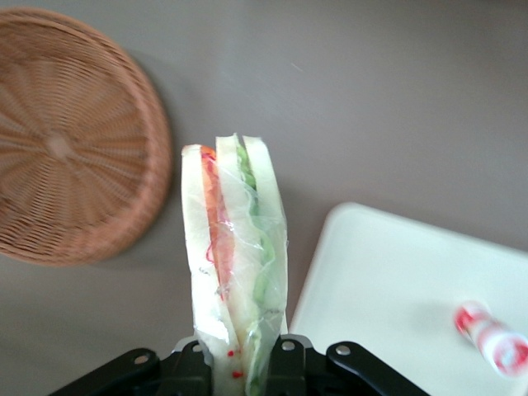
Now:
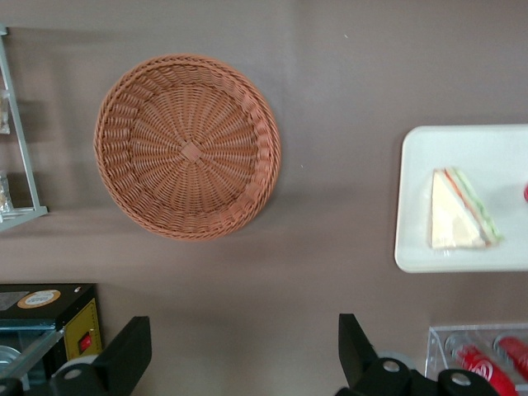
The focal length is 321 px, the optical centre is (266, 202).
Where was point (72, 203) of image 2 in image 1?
out of view
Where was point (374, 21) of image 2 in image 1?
[335, 59]
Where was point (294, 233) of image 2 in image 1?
[170, 285]
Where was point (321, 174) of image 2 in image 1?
hidden
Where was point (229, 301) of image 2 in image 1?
[69, 344]
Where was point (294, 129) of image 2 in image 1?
hidden
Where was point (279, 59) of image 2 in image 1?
[206, 67]
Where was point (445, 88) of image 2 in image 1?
[398, 167]
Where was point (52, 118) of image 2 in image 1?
out of view
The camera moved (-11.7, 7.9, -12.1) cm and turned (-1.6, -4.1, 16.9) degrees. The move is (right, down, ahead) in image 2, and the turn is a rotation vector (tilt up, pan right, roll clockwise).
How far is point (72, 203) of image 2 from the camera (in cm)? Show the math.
In image 1: out of view, so can't triangulate
Depth ~ 58.3 cm
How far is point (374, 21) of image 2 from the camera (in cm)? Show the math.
In image 1: (335, 59)
Lens distortion: small
Without the rotation = (335, 59) rotated by (1.6, 4.1, -16.9) degrees = (313, 28)
Shift in x = 313 - 374 = -61 px
Pixels from centre = 313 - 266 = 47 px
Depth = (focal length * move right - pixels from centre * move ahead) / shift = (321 * (-11.7) - 47 * (-12.1)) / (-61) = (-3755.7 - (-568.7)) / (-61) = -3187 / (-61) = 52.2 cm
